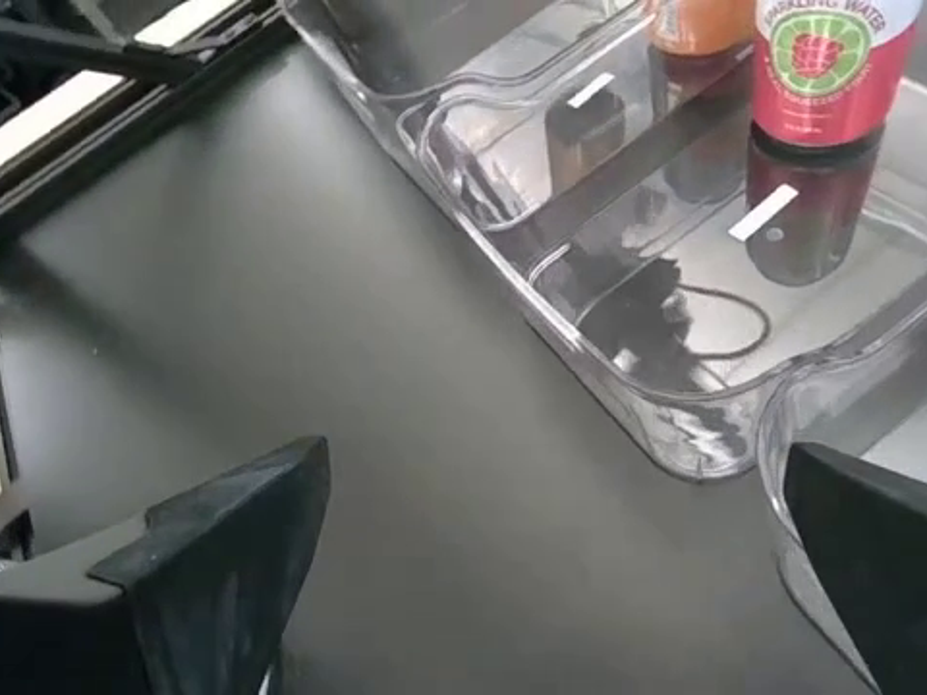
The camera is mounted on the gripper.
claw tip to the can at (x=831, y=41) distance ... 24.3 centimeters
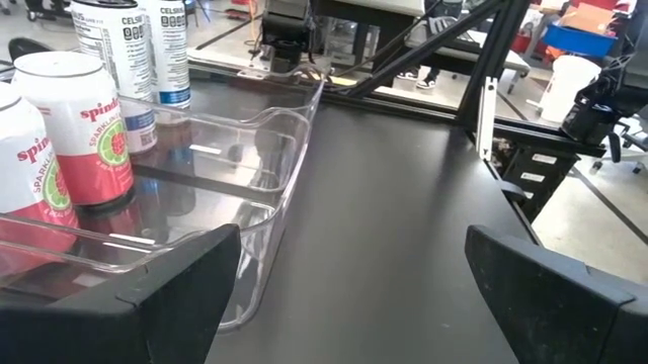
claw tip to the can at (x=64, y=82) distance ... 26.6 centimeters
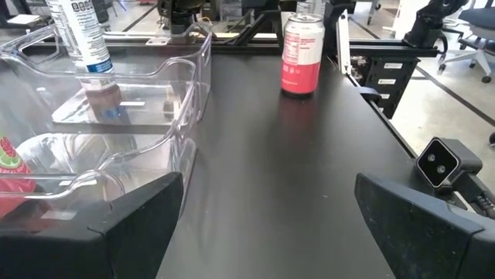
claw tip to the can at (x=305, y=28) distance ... 34.9 centimeters
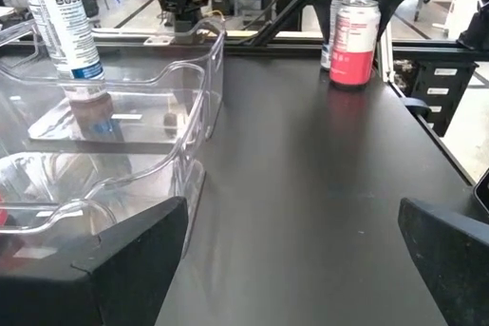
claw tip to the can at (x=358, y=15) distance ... 42.3 centimeters
